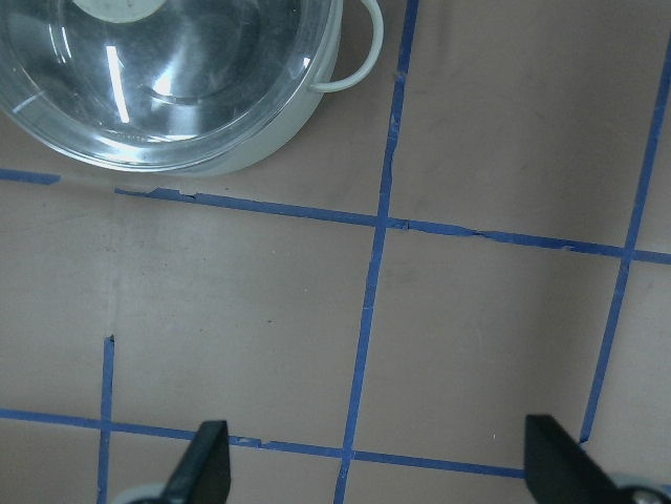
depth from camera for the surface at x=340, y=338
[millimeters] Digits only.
473
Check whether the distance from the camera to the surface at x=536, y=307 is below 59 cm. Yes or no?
yes
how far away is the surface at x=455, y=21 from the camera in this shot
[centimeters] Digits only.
43
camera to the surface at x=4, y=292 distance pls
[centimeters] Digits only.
47
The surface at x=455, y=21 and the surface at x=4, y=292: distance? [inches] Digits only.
19
